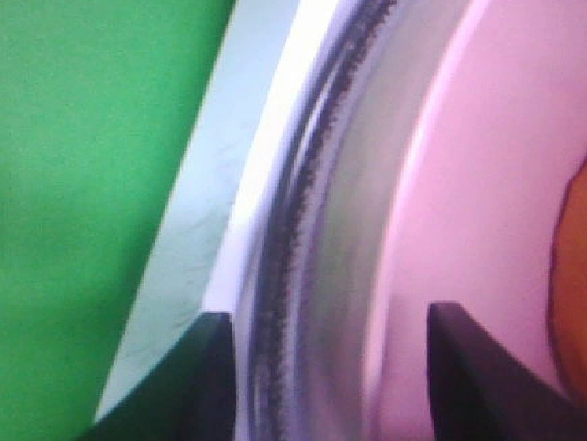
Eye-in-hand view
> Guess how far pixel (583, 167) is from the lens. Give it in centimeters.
about 19.0 centimeters
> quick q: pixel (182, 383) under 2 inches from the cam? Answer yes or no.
no
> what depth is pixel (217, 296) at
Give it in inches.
about 5.2 inches
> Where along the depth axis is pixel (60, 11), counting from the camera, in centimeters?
about 15.5 centimeters
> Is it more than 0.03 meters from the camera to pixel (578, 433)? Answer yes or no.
yes
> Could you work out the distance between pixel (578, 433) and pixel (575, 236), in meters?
about 0.116 meters
